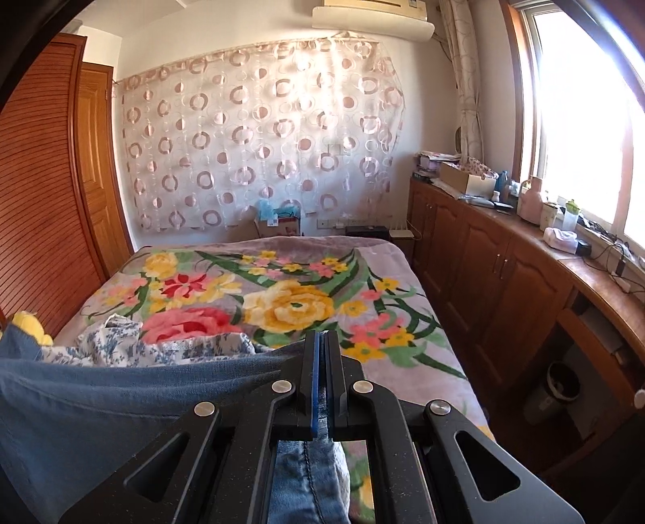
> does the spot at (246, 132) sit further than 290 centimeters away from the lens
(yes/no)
no
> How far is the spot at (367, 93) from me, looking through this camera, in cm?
154 centimeters
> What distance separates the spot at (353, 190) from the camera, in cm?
190 centimeters
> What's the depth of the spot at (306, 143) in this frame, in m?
1.72 meters
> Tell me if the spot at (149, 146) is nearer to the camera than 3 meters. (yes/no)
yes
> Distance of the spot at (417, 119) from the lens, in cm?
164 centimeters
